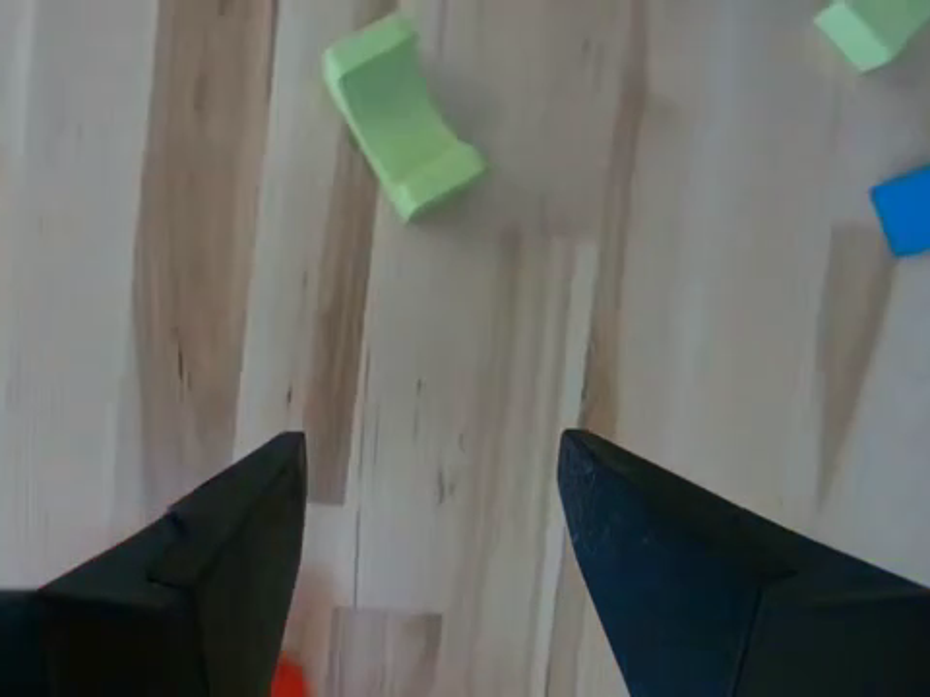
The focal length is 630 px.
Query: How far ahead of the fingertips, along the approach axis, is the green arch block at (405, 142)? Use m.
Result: 0.140 metres
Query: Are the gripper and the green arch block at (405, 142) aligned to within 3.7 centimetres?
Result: Nope
